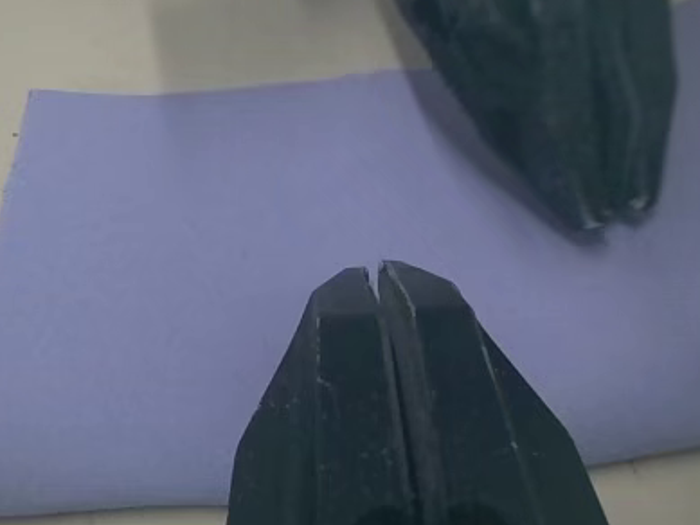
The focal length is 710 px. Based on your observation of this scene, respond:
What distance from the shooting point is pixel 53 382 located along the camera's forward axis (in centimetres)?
9.7

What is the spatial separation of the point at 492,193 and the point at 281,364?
0.163 ft

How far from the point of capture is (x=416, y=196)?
0.11 m

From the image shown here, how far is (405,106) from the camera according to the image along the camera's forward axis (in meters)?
0.12

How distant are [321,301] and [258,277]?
0.03 m

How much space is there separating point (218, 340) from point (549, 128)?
0.05 m

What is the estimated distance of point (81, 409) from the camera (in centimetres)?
9.5

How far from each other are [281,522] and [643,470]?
5.6 centimetres

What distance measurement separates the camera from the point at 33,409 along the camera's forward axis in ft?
0.31

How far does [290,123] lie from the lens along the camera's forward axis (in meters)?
0.12

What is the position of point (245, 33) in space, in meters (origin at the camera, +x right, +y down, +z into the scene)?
(-0.021, -0.047, 0.140)

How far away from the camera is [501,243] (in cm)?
10.7

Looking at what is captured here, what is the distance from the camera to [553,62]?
0.09m

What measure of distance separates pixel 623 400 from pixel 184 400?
5.8 cm

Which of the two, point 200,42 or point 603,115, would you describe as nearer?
point 603,115

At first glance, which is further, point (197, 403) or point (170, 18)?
point (170, 18)

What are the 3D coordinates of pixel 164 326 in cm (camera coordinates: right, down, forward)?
(-2.7, 0.9, 10.2)

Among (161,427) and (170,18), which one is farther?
(170,18)

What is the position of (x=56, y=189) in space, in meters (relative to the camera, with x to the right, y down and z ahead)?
(-0.050, -0.012, 0.116)

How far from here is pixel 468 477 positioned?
62 mm

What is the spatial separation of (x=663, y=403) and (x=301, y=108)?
0.243 feet
